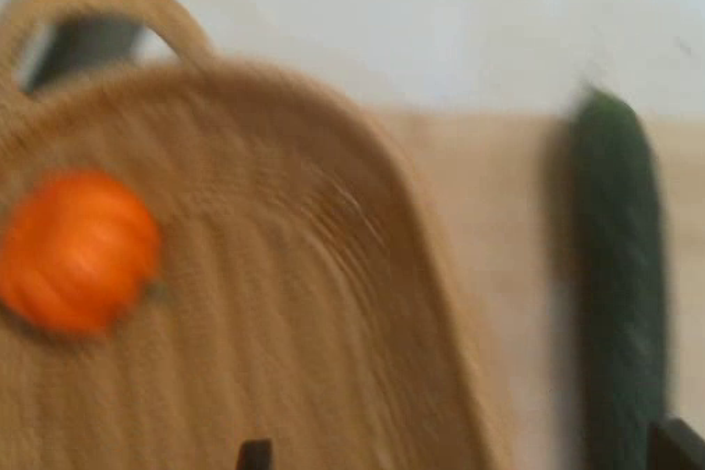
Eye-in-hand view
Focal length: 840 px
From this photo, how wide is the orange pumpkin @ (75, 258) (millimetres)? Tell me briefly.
The real-world width of the orange pumpkin @ (75, 258) is close to 75 millimetres.

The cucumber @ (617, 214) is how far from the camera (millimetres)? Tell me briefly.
The distance between the lens and the cucumber @ (617, 214) is 362 millimetres.

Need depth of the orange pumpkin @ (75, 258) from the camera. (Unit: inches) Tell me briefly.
The depth of the orange pumpkin @ (75, 258) is 15 inches.

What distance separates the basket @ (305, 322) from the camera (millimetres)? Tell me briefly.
The estimated depth of the basket @ (305, 322) from the camera is 402 millimetres.

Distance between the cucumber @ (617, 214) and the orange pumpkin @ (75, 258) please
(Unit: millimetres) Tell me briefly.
The distance from the cucumber @ (617, 214) to the orange pumpkin @ (75, 258) is 238 millimetres.

